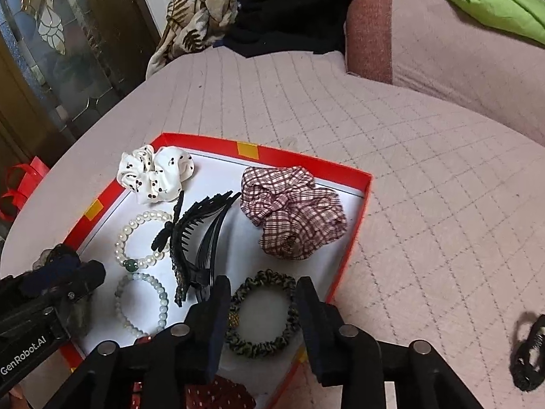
Sweeping the plaid scrunchie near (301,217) farther from the black hair clip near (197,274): fingers go on which side of the plaid scrunchie, left or right, in the camera view?
=> Left
A pointer held at the black hair clip should indicate the plaid scrunchie. Which way in the image does it aim horizontally, left or right?
=> Right
